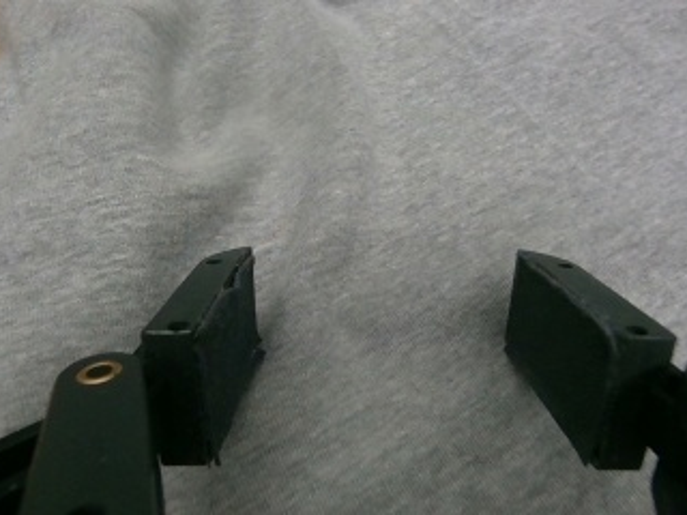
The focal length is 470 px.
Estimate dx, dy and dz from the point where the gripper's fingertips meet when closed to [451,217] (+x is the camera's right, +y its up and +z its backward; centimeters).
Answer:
(2.1, 1.8, -1.0)

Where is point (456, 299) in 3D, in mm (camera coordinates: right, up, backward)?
(24, -9, -101)

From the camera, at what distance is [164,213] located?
3.87 inches

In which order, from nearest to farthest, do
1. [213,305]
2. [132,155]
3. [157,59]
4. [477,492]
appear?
[213,305], [477,492], [132,155], [157,59]

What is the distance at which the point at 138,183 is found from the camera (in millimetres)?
103

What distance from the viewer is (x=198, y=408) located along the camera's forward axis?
0.069 meters

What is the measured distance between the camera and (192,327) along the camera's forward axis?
6.8 centimetres

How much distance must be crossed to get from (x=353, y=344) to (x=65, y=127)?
92 millimetres

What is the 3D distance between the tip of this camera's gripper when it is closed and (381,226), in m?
0.017

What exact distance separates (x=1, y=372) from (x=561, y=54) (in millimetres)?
179

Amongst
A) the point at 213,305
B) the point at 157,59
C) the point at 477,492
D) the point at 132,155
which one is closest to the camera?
the point at 213,305

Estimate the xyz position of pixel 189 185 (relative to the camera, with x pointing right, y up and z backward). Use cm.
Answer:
(-3.6, 1.7, -10.8)

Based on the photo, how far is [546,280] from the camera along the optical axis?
8.2 cm

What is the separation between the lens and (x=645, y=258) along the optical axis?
117 millimetres

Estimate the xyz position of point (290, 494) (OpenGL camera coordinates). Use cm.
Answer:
(-1.0, -4.5, -8.8)

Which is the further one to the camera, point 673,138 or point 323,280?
point 673,138

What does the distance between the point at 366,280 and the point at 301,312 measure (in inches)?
0.79

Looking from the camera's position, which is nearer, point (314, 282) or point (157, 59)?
point (314, 282)

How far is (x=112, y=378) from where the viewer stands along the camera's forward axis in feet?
0.208

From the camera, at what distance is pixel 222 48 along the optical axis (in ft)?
0.492

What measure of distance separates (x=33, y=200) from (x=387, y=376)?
8.5 cm

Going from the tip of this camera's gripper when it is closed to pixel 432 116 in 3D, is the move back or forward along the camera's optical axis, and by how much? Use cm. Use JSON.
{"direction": "forward", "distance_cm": 2.9}

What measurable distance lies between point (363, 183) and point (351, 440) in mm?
69

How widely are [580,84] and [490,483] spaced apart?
0.127 metres

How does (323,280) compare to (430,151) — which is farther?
(430,151)

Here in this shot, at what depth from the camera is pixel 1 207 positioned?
0.097 meters

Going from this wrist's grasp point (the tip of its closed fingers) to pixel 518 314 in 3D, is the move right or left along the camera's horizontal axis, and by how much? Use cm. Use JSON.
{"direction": "right", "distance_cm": 2.6}
